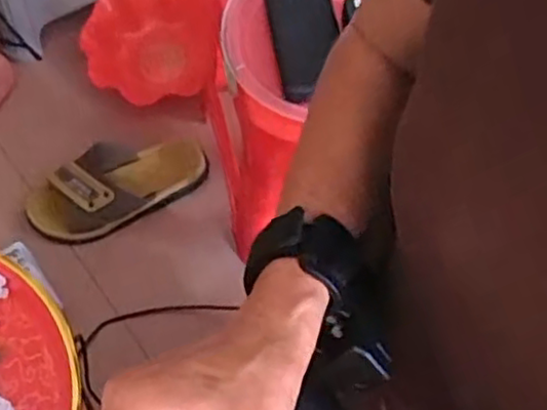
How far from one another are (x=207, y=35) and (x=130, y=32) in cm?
12.4

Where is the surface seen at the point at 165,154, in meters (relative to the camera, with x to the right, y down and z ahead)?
(-0.164, -0.075, 1.070)

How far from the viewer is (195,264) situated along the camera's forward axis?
1.017 m

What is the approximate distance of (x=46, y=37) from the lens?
1119 millimetres

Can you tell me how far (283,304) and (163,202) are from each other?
2.448ft

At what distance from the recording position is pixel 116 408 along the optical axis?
0.273 meters

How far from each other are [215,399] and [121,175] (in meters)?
0.806

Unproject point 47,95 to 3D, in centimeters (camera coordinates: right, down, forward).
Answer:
(-35.8, -17.1, 112.2)

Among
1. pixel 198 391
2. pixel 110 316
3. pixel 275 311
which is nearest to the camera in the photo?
pixel 198 391

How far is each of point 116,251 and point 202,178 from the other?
17.0cm

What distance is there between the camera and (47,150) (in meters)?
1.119

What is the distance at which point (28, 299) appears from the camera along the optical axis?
0.451m

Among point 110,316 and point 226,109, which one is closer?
point 110,316

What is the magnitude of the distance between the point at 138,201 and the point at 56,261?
0.474ft

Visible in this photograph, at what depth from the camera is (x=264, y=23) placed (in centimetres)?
83.8

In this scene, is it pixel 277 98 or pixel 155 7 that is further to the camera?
pixel 155 7

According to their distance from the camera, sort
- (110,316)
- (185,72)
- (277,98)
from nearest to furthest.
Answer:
1. (277,98)
2. (110,316)
3. (185,72)

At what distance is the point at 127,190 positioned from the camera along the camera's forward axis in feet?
3.400

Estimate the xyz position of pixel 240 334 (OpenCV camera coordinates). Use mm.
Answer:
(-15, 57, 305)

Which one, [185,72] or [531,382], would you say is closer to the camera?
[531,382]

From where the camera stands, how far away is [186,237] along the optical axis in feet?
3.396

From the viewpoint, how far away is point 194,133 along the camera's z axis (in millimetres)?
1081
